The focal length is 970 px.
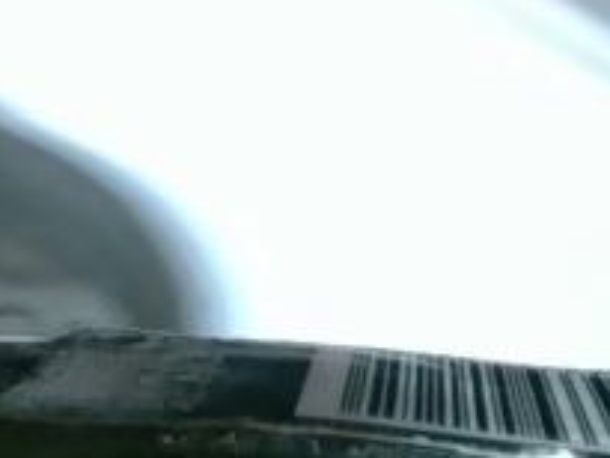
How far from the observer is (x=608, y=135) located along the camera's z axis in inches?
19.06

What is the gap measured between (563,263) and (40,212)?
0.948ft

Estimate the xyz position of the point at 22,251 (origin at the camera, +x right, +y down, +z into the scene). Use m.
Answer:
(-0.115, 0.009, 0.392)

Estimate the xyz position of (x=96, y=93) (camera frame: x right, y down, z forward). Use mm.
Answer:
(-106, -68, 492)

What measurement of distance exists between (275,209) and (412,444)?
1.535 feet

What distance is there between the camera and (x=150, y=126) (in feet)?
1.65

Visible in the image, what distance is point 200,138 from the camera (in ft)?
1.65

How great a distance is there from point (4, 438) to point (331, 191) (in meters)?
0.46

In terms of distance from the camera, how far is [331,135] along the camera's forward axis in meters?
0.50

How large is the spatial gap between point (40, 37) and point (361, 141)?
16.8 cm

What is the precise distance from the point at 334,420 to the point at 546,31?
41.4cm

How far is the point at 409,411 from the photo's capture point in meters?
0.07

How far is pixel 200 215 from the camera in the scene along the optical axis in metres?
0.54

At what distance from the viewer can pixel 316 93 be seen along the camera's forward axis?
1.584ft

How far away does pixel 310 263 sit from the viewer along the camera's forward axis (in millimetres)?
551

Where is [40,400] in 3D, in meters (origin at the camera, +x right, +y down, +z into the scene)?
(-0.018, 0.012, 0.066)

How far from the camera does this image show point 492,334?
1.874 ft

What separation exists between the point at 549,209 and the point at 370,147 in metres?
0.10
